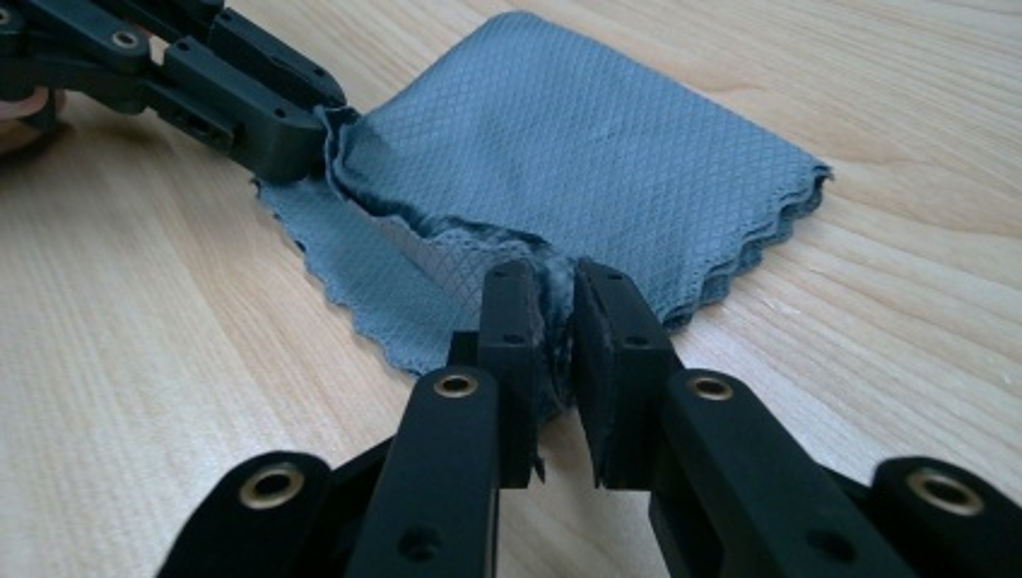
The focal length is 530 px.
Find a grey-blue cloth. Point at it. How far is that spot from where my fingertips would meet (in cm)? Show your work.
Where the fingertips would meet: at (551, 319), depth: about 11.2 cm
Grey-blue cloth: at (543, 157), depth: about 15.0 cm
Ahead = object depth - fingertip depth = 15.0 - 11.2 = 3.8 cm
Right of the fingertips: about 0.1 cm
Down from the fingertips: about -4.4 cm
Total distance = sqrt(ahead^2 + right^2 + down^2) = sqrt(3.8^2 + 0.1^2 + (-4.4)^2) = 5.8 cm
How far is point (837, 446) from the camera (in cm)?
10.6
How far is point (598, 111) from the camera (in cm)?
15.3
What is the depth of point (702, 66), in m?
0.183
